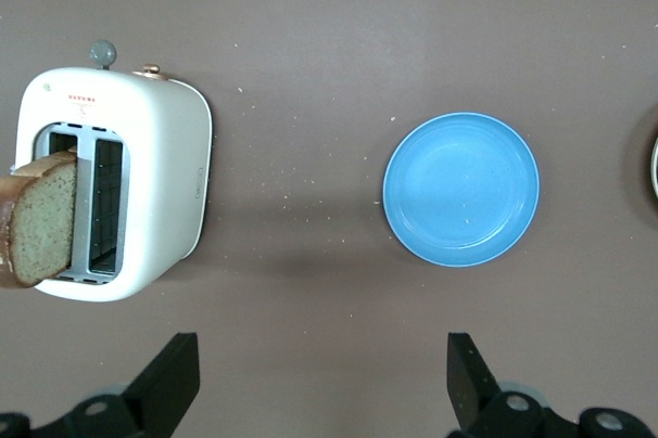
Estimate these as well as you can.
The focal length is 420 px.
Based on the photo, which is farther from the gripper's fingertips: the bread slice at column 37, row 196 or the blue plate at column 462, row 183?
Answer:
blue plate
Toward which side of the frame must the toaster be moved to get to the bread slice? Say left or right.
Answer:
left
In the camera image, is the toaster up or down from the bread slice?
Answer:
up
